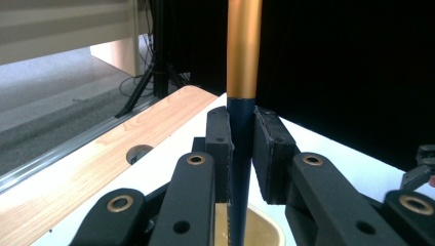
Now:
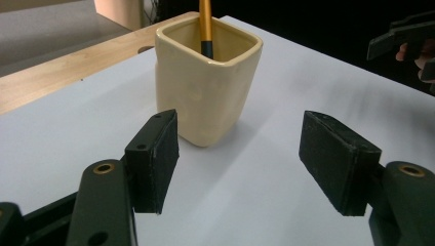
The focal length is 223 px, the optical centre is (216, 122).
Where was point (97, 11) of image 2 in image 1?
[92, 54]
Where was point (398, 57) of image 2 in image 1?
[433, 186]
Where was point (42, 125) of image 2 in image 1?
out of view
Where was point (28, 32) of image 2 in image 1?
[19, 77]
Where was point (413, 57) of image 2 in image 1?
out of view
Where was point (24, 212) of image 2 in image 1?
out of view
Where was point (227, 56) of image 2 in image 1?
hidden
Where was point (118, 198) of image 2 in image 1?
on the gripper
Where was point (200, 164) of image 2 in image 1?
out of view
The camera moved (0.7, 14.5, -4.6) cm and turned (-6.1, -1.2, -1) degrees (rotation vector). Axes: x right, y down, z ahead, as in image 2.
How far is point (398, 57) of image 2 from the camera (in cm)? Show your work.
Match in image 1: (433, 186)
Lens distortion: small
With the camera's turn undone = (433, 186) rotated by (6.1, 1.2, 1) degrees = (436, 166)
Shift in y = 166 - 57 = 109 px
Pixels from centre = 166 - 122 = 44 px
Depth = (focal length · move down - pixels from centre · move ahead) / shift = (223 · 14.5 - 44 · (-4.6)) / 109 = (3233.5 - (-202.4)) / 109 = 3435.9 / 109 = 31.5 cm
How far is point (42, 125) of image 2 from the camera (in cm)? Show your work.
Match in image 1: out of view, so can't triangulate
Estimated depth ≈ 23.7 cm
